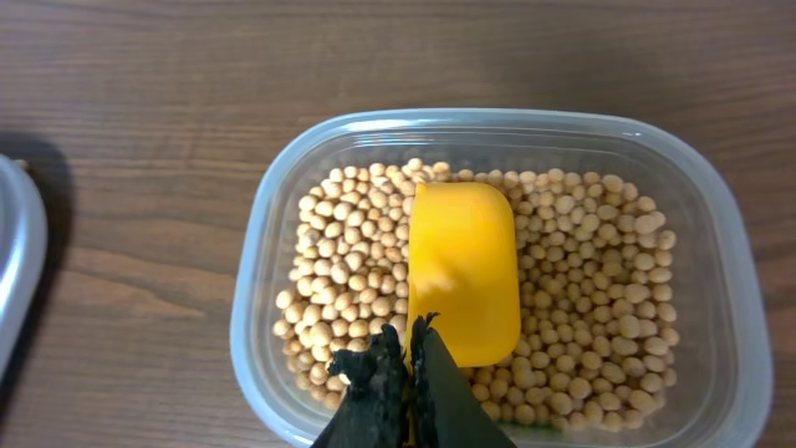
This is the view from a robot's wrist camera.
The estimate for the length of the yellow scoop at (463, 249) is 63 mm.
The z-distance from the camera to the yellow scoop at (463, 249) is 134 mm.
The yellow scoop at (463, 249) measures 36 mm across.
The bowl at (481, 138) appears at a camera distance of 153 mm.
